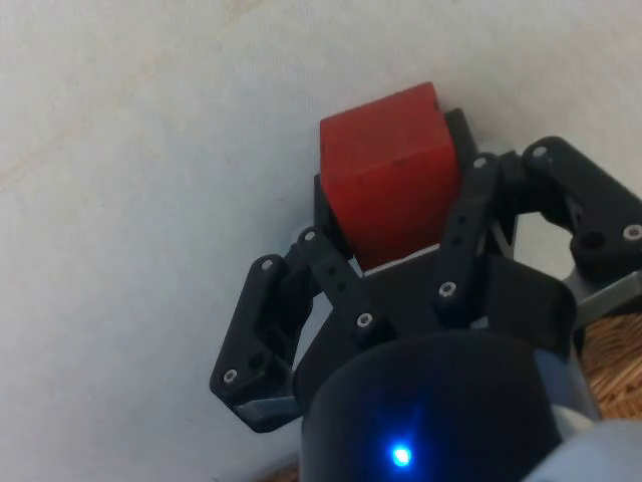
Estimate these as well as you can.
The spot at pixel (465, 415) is 0.171 meters above the table.
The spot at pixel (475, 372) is 0.162 meters above the table.
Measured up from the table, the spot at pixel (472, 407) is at 0.170 meters.
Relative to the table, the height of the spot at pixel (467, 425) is 0.173 meters.
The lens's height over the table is 0.237 meters.
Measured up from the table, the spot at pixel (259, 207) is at 0.000 meters.
